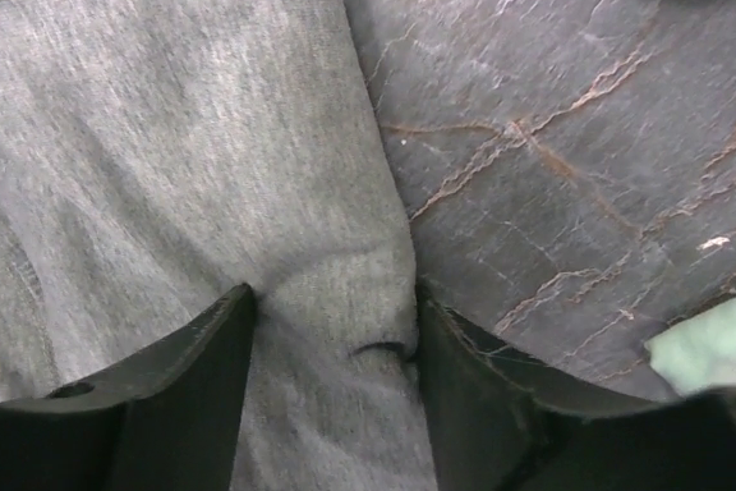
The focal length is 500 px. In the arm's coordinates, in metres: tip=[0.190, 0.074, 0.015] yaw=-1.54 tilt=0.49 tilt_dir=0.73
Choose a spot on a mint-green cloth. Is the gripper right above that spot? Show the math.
Mint-green cloth: pixel (700, 354)
Going straight down, the gripper lands at: (332, 291)
Gap right in the image ≈ 0.092 m
Gap up in the image ≈ 0.009 m, after correcting for the viewing angle (in raw pixels, the point is below the landing spot)
Image right, in the arm's axes = (cos(yaw), sin(yaw)) = (cos(-1.54), sin(-1.54)) = (0.031, -1.000)
Image up, in the arm's axes = (-sin(yaw), cos(yaw)) = (1.000, 0.031)
Move = gap right × image right + gap up × image up = 0.092 × (0.031, -1.000) + 0.009 × (1.000, 0.031) = (0.012, -0.092) m
Goal = tip + move = (0.190, 0.074) + (0.012, -0.092) = (0.202, -0.018) m
Length of the move = √(0.012² + (-0.092)²) = 0.093 m
Lined up (within 0.02 m)? 0.093 ≥ 0.02, so no
